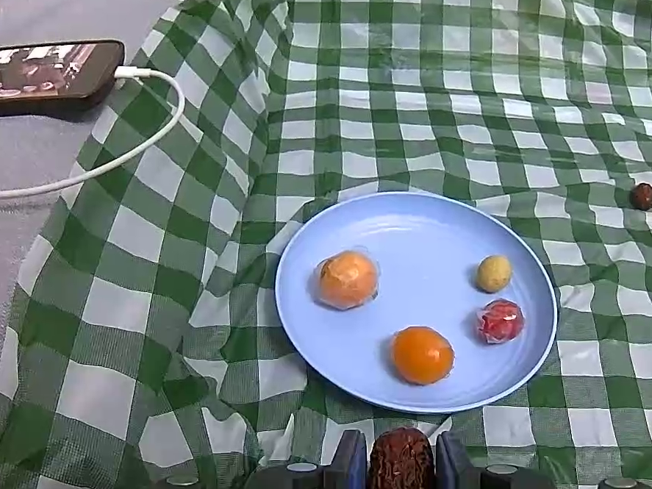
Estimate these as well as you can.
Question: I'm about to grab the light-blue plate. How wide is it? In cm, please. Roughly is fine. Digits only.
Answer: 20

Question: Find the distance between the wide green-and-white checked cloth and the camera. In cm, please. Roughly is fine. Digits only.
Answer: 61

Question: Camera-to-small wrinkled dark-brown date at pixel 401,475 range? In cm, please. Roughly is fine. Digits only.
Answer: 13

